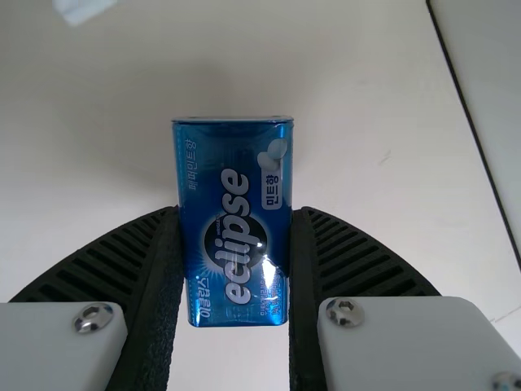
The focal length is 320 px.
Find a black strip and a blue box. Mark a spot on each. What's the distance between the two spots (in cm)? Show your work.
Black strip: at (453, 73), depth: about 17.1 cm
Blue box: at (234, 160), depth: about 9.9 cm
Gap in the image plane: about 12.5 cm
Depth gap = 17.1 - 9.9 = 7.2 cm
Distance = sqrt(gap in the image plane^2 + depth gap^2) = sqrt(12.5^2 + 7.2^2) = 14.4 cm
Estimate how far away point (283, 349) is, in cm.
19.9
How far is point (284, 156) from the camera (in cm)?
10.0
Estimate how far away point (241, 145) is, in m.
0.10
